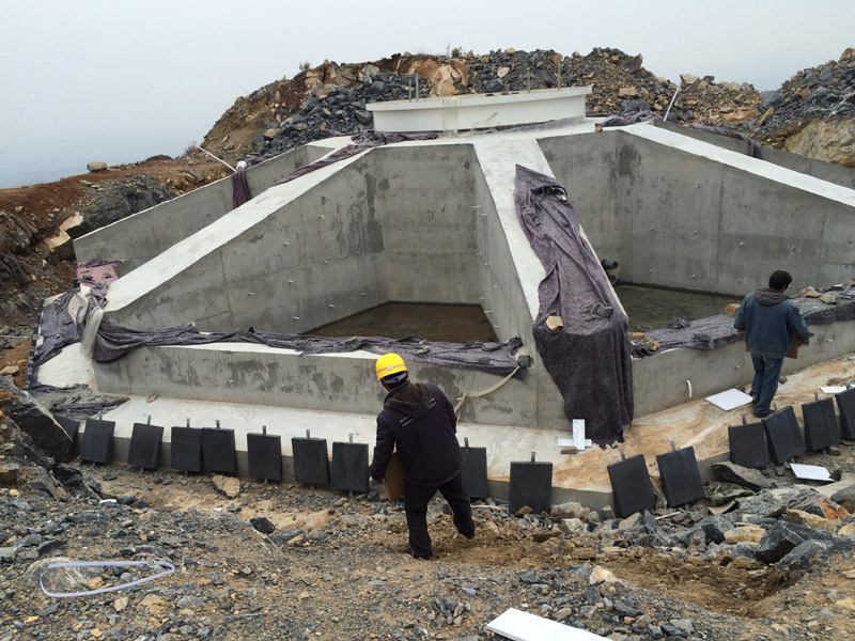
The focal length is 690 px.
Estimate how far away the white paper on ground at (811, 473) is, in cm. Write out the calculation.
Endpoints: (791, 470), (830, 474)
Actual size ≈ 34.0 cm
Apparent size = √((830 - 791)² + (474 - 470)²) = 39 px
Distance from the camera = focal length · actual size / apparent size = 690 · 34.0 / 39 = 601.5 cm
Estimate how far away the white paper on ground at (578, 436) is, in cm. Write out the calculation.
Endpoints: (578, 419), (579, 450)
Actual size ≈ 28.9 cm
Apparent size = √((579 - 578)² + (450 - 419)²) = 31 px
Distance from the camera = focal length · actual size / apparent size = 690 · 28.9 / 31 = 643.3 cm
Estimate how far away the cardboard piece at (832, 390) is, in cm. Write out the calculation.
Endpoints: (820, 389), (846, 388)
Actual size ≈ 26.0 cm
Apparent size = √((846 - 820)² + (389 - 388)²) = 26 px
Distance from the camera = focal length · actual size / apparent size = 690 · 26.0 / 26 = 690.0 cm
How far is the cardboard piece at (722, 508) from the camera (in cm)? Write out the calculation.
Endpoints: (708, 512), (737, 504)
Actual size ≈ 24.5 cm
Apparent size = √((737 - 708)² + (512 - 504)²) = 30 px
Distance from the camera = focal length · actual size / apparent size = 690 · 24.5 / 30 = 563.5 cm
